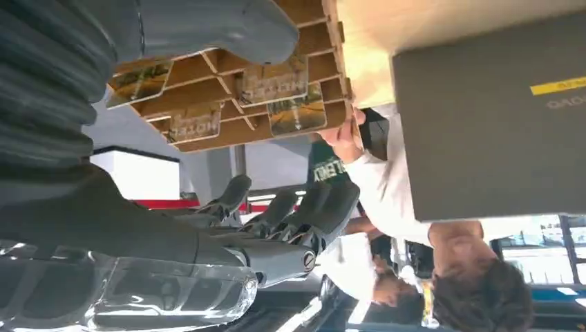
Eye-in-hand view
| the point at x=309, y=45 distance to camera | 9.0 inches. |
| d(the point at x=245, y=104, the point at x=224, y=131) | 4.1 inches. |
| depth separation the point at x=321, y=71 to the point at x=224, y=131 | 3.0 inches. |
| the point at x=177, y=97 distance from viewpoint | 11.2 inches. |
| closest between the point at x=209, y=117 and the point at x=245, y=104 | The point at x=245, y=104. |
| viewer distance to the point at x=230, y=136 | 12.6 inches. |
